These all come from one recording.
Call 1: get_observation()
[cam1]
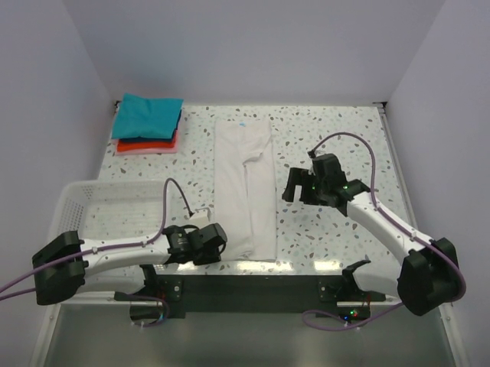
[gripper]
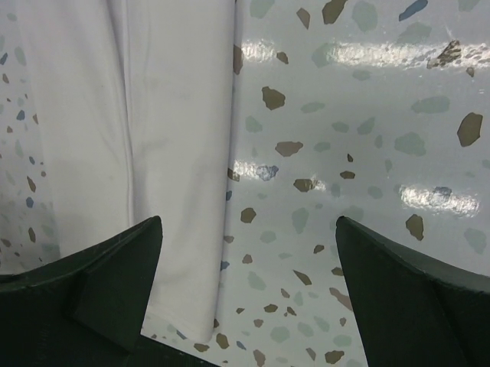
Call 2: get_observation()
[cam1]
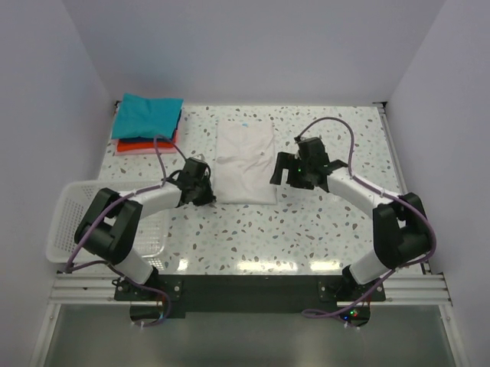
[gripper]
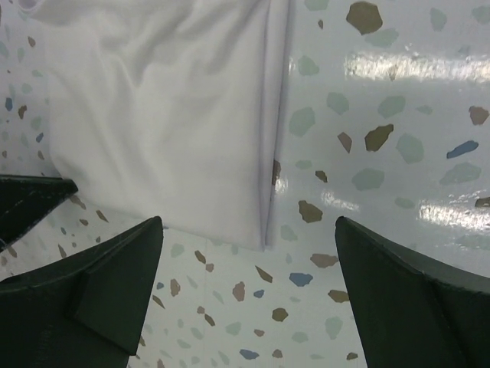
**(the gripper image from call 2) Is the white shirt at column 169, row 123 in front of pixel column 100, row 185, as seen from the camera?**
Yep

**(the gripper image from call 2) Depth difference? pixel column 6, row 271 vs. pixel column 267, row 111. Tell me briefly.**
That's about 20.9 centimetres.

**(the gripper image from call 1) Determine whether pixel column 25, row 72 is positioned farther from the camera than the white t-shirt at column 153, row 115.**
Yep

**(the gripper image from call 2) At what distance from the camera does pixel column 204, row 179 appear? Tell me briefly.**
Somewhere near 24.8 centimetres.

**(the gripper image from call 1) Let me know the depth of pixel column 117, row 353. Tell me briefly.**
About 9.9 centimetres.

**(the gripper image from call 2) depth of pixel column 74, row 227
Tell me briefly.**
Maybe 33.4 centimetres.

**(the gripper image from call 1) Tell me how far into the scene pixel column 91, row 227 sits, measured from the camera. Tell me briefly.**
33.1 centimetres or so.

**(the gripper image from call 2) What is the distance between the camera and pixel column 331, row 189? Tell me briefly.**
Looks like 20.9 centimetres.

